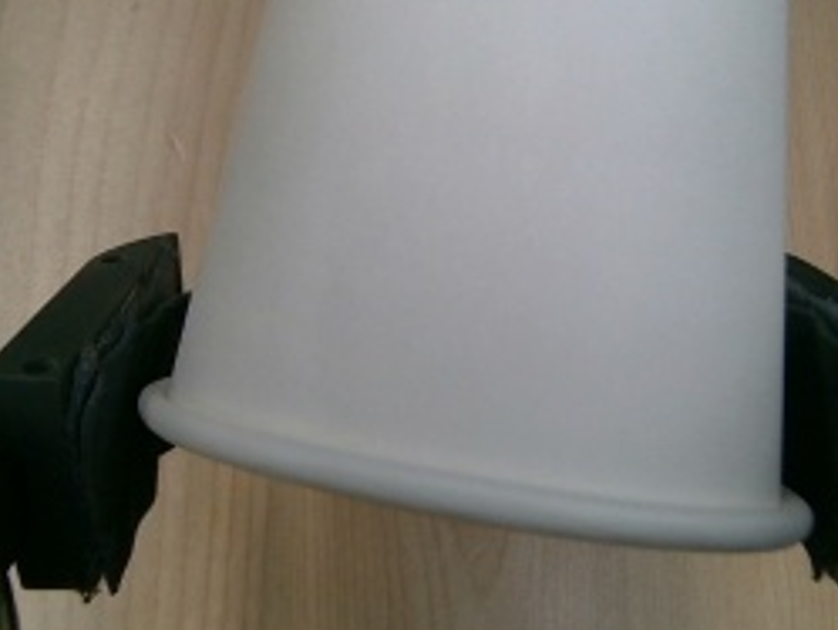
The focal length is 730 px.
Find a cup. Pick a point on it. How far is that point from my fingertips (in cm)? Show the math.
Where the fingertips would meet: pixel (428, 286), depth ≈ 11.2 cm
Cup: pixel (509, 186), depth ≈ 6.4 cm
Forward = object depth - fingertip depth = 6.4 - 11.2 = -4.8 cm
Right of the fingertips ≈ 0.3 cm
Down from the fingertips ≈ -1.0 cm
Total distance = √(forward² + right² + down²) = √((-4.8)² + 0.3² + (-1.0)²) = 4.9 cm
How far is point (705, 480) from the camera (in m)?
0.06
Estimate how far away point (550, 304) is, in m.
0.06
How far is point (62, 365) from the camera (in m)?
0.07
